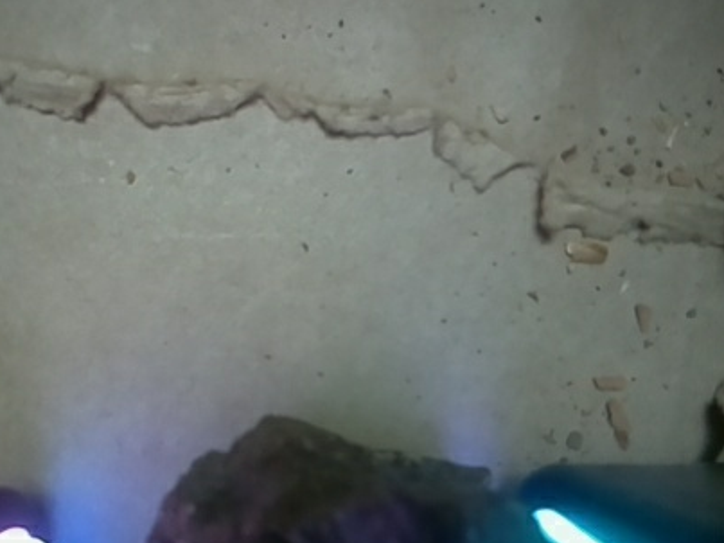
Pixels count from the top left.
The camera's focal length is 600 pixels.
the torn paper ridge at (243, 97) depth (from camera) (inches):
2.5
camera-to-spot at (198, 445) distance (inches):
2.4
camera-to-spot at (629, 42) distance (inches):
2.8
camera range to the spot at (565, 448) (inches):
2.7
camera depth of the spot at (415, 157) (inches):
2.7
the spot at (690, 153) depth estimate (inches):
2.8
